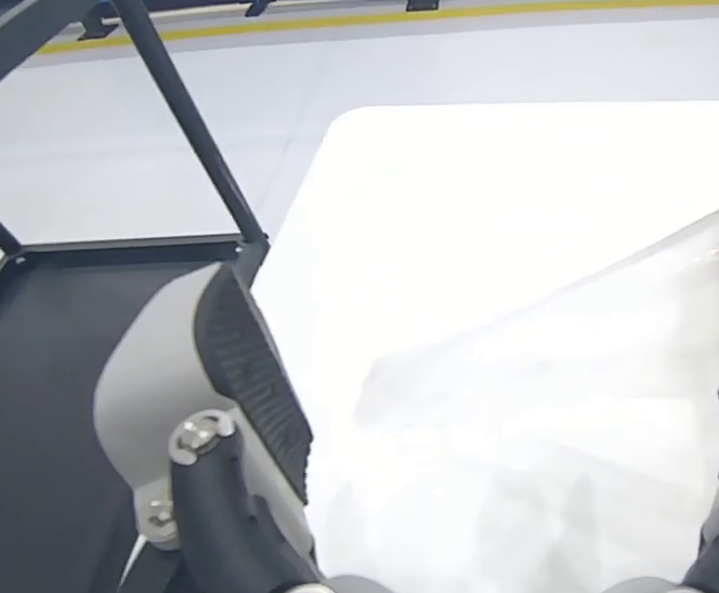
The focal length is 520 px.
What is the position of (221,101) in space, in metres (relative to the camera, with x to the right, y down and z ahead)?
(-0.476, -0.686, 1.953)

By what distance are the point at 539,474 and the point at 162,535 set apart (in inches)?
8.18

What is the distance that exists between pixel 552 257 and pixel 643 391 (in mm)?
115

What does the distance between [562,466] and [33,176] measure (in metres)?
1.954

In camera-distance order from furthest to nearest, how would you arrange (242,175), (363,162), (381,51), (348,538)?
(381,51), (242,175), (363,162), (348,538)

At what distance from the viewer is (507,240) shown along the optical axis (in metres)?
0.359

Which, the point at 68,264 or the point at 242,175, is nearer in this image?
the point at 68,264

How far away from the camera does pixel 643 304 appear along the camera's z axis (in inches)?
11.54

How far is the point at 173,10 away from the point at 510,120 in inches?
97.39

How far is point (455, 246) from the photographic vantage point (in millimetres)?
368

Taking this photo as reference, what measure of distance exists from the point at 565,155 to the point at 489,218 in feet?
0.322

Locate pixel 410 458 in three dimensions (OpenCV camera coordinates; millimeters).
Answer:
(27, 86, 277)

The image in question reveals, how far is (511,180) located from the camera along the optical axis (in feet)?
1.311

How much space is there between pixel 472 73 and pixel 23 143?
4.996ft

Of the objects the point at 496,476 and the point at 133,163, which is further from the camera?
the point at 133,163

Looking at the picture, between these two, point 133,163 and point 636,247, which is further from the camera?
point 133,163

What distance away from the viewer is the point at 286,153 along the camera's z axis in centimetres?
166.3

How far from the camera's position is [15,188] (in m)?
1.790

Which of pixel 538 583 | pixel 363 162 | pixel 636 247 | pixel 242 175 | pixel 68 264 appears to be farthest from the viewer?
pixel 242 175

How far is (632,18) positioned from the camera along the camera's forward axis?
5.898 ft

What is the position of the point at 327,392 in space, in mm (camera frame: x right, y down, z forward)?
(-18, 56, 317)

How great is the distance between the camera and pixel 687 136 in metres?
0.383

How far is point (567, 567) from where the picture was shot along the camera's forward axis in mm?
220
